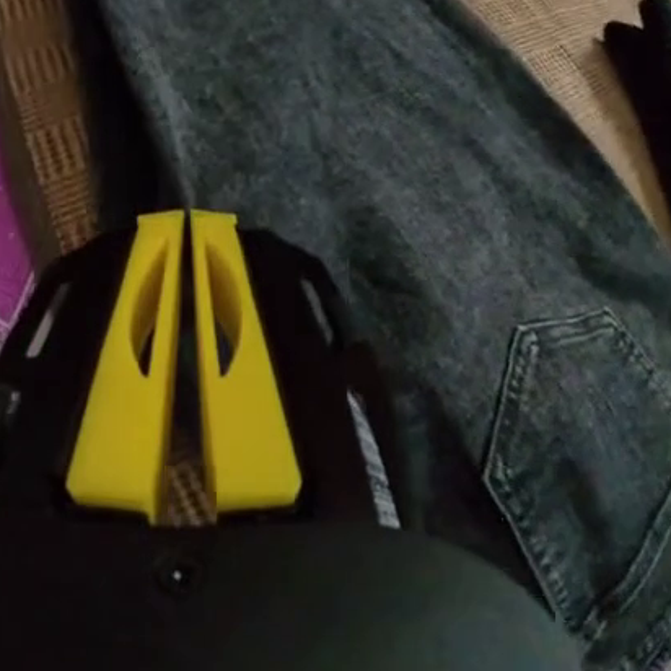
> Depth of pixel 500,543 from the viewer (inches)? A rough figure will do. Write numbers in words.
ten inches
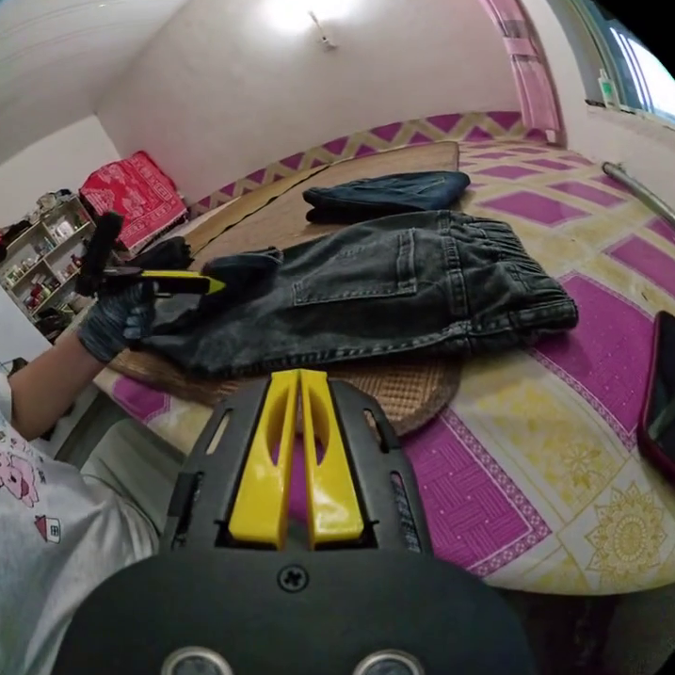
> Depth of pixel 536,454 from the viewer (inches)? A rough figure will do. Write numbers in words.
seven inches
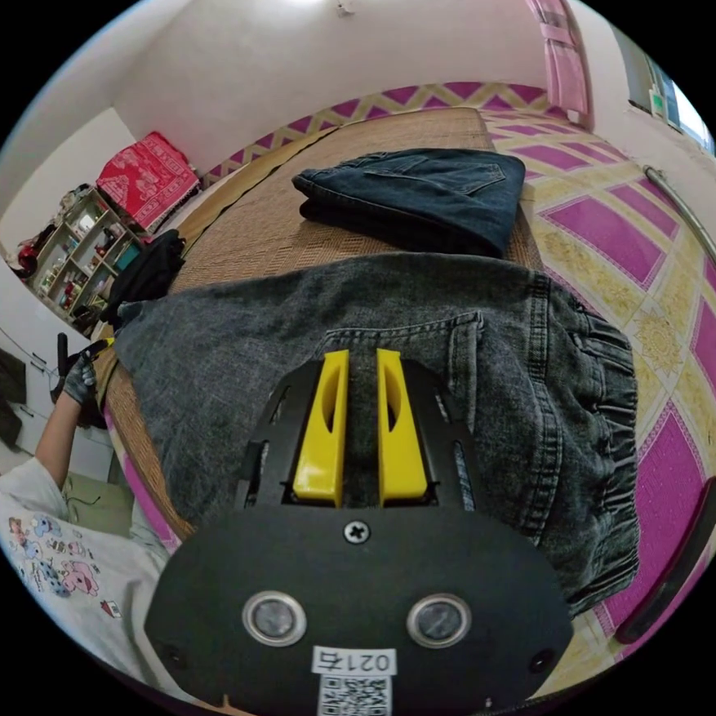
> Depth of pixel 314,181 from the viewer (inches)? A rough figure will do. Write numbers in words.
fourteen inches
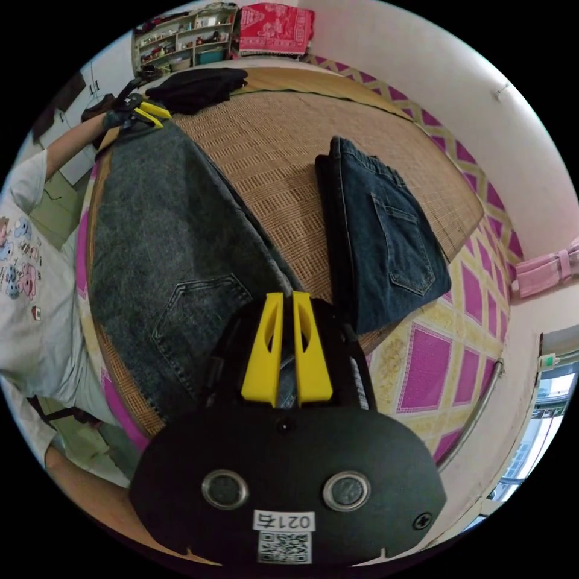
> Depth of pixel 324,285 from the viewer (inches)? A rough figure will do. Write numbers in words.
twelve inches
